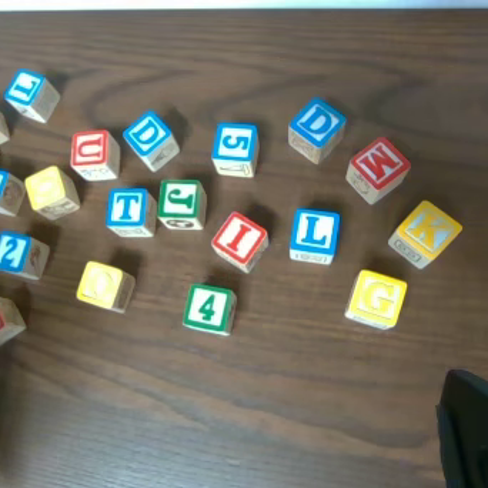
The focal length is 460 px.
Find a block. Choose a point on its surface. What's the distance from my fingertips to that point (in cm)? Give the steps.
Where the fingertips would meet: at (188, 424), depth ≈ 9.5 cm
Block: at (430, 229), depth ≈ 30.1 cm
Forward = object depth − fingertip depth = 30.1 − 9.5 = 20.6 cm
Right of the fingertips ≈ 15.8 cm
Down from the fingertips ≈ -5.2 cm
Total distance = √(forward² + right² + down²) = √(20.6² + 15.8² + (-5.2)²) = 26.5 cm
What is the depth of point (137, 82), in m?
0.41
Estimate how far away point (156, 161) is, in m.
0.38
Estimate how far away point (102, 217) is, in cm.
38.8
